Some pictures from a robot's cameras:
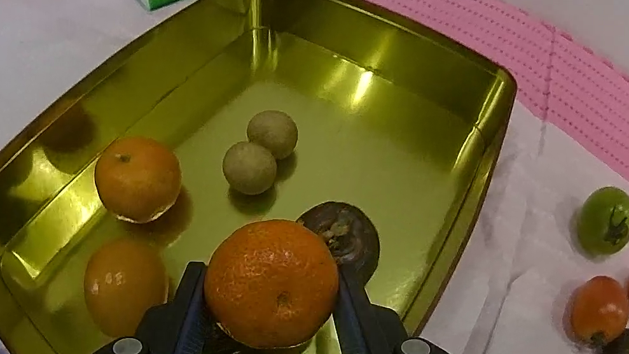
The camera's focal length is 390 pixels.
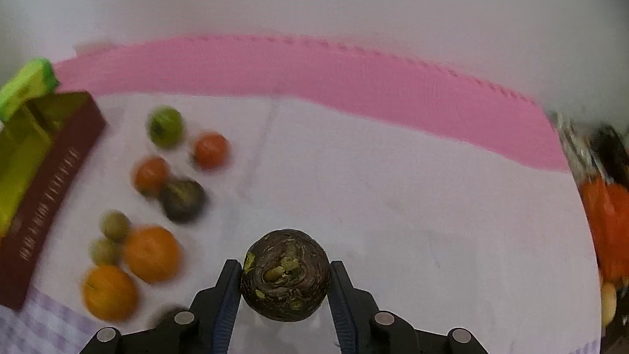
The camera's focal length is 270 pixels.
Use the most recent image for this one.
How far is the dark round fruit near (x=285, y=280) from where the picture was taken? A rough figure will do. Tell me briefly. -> The depth is 100 mm.
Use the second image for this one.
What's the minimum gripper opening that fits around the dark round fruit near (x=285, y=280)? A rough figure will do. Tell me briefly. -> Approximately 36 mm.
